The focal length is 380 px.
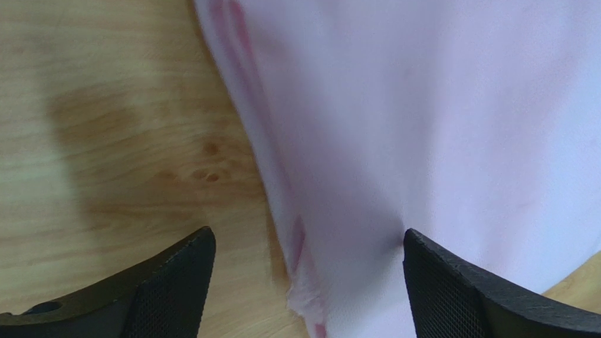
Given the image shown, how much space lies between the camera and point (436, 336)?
0.344ft

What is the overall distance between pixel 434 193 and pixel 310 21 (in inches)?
3.37

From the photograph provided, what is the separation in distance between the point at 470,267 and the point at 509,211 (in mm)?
91

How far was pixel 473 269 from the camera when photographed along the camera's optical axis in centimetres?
9.9

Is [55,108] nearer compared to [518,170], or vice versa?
[55,108]

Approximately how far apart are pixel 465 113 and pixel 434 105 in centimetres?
1.6

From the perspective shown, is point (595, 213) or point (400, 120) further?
point (595, 213)

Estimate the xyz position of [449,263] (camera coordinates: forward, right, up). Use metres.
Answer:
(0.103, 0.041, -0.026)

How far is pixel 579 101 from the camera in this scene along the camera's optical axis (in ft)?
0.544

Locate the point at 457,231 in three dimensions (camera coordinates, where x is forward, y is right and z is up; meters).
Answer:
(0.169, 0.071, -0.028)

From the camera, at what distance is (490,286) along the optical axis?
0.087 meters

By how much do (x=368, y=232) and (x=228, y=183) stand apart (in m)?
0.058

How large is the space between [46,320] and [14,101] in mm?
86

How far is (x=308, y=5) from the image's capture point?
0.118 meters

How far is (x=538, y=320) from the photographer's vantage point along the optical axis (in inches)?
2.47

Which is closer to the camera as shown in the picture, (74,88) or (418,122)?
(74,88)

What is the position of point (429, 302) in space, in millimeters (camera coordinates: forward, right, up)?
(111, 39, -40)

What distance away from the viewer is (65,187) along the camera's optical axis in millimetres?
130

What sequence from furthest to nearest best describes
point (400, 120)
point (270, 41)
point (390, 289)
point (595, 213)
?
point (595, 213)
point (390, 289)
point (400, 120)
point (270, 41)

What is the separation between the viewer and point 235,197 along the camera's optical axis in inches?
5.99

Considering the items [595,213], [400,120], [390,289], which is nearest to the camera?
[400,120]

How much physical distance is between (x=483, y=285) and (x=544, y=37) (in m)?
0.114

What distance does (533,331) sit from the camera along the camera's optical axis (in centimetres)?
5.9
